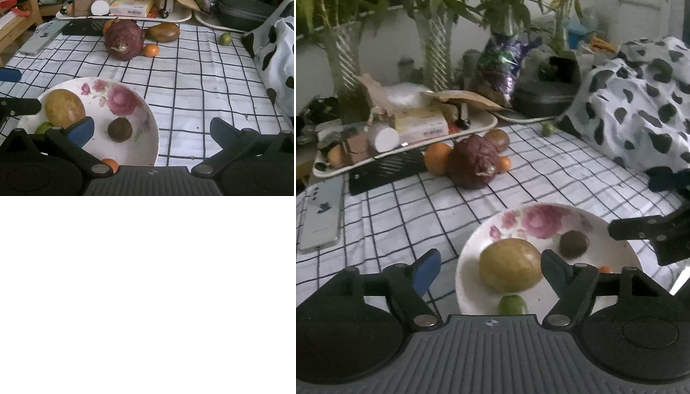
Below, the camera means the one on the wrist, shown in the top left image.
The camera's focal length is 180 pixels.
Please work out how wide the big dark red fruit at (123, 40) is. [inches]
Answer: About 2.9 in, judging by the image.
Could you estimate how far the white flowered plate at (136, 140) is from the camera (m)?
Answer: Looks like 0.217 m.
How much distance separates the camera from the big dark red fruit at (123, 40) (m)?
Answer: Looks like 0.305 m.
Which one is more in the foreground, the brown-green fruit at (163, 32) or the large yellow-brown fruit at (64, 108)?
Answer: The nearer one is the large yellow-brown fruit.
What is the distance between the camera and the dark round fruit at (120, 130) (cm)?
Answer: Estimated at 20.8 cm.
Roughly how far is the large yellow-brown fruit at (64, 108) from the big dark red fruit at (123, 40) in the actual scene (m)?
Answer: It's about 0.158 m.
